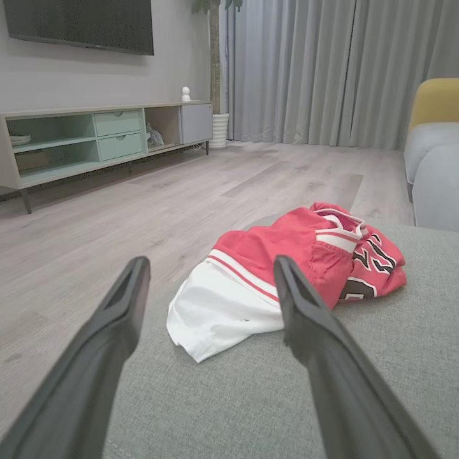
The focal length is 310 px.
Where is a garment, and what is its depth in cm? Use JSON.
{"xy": [224, 308], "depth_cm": 28.7}
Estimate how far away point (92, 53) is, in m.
2.177
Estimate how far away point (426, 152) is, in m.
1.490
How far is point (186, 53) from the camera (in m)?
3.045
